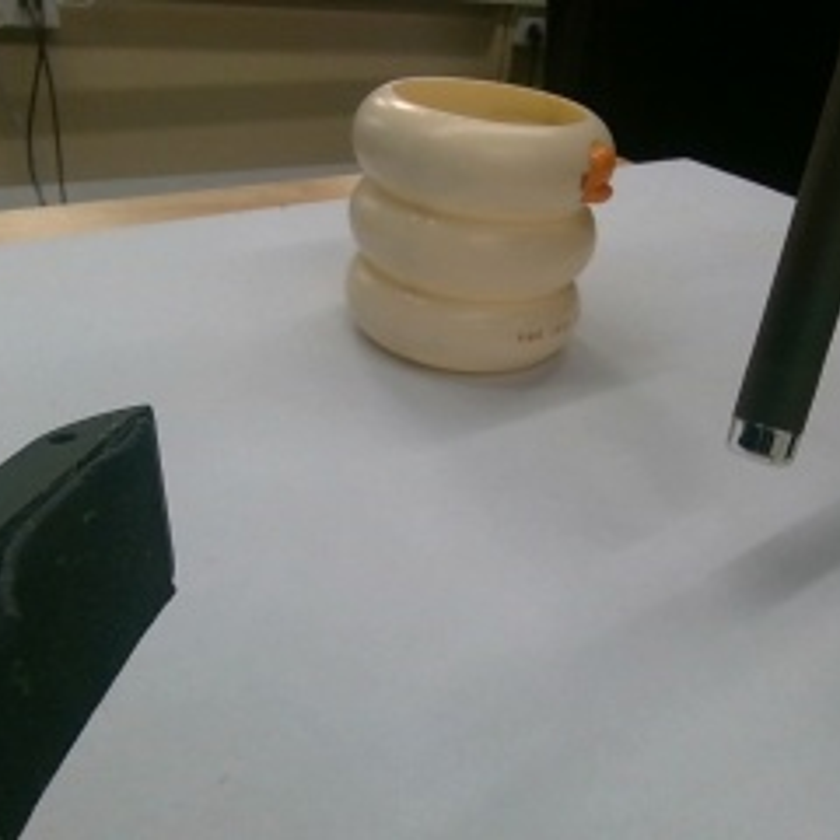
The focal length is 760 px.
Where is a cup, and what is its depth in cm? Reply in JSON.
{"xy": [484, 155], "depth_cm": 26.2}
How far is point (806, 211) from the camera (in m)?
0.20
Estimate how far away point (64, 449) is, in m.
0.08
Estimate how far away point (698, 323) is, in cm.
38.7
